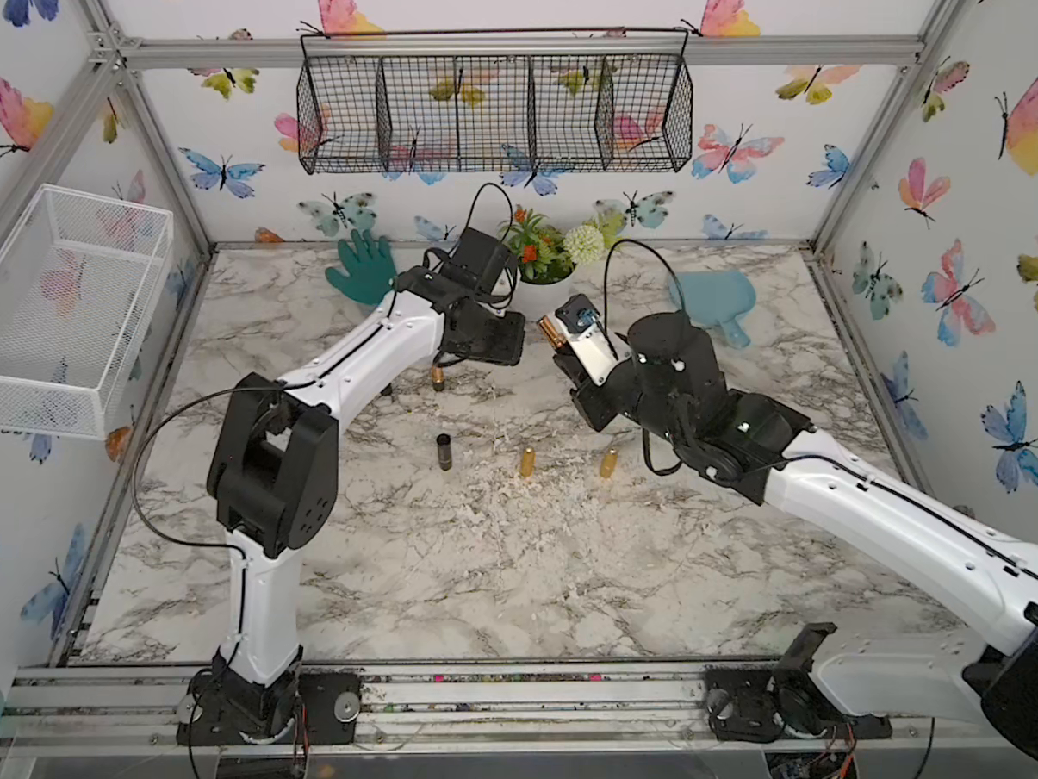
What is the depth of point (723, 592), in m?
0.843
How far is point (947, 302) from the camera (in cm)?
94.1
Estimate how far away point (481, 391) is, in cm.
103.3
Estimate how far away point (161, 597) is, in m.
0.835
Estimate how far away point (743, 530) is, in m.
0.891
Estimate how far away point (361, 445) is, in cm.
97.1
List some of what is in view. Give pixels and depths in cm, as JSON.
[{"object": "aluminium base rail", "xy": [49, 707], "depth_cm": 76.3}]
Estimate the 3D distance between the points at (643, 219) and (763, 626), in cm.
70.9
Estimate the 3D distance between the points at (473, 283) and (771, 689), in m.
0.583
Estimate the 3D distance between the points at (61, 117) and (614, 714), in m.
1.004
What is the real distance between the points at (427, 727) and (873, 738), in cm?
50.3
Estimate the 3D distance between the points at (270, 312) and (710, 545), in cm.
79.1
